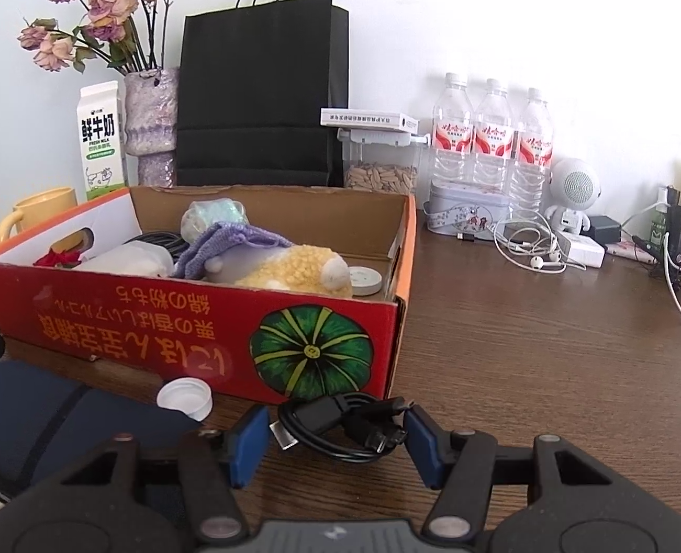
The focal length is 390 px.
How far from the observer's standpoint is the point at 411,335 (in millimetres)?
269

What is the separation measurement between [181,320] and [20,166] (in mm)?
1078

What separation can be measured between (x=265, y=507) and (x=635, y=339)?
332 millimetres

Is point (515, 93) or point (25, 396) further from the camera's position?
point (515, 93)

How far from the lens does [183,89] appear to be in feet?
1.714

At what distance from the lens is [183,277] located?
250mm

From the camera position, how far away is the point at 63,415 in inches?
4.95

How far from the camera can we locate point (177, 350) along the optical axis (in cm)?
19.1

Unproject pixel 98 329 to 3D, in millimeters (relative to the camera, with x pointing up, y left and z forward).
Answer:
(-28, 144, 198)

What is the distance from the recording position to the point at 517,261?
422mm

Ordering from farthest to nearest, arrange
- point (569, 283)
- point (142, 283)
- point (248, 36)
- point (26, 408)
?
point (248, 36) → point (569, 283) → point (142, 283) → point (26, 408)

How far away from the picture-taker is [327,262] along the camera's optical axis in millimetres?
230

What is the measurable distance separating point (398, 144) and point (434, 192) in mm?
77

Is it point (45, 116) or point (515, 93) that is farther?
point (45, 116)

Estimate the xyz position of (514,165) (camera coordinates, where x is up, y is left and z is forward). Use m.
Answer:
(0.169, -0.254, 0.518)

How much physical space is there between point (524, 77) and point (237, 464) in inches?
24.87

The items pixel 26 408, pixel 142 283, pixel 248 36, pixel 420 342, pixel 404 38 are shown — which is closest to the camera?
pixel 26 408

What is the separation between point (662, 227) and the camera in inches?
18.70

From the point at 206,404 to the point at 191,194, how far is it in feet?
0.917

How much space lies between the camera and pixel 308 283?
0.723 ft

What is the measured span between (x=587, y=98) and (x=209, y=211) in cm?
57.6

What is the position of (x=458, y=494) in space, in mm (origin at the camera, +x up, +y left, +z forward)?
(-40, -23, 62)

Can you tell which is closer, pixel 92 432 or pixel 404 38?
pixel 92 432
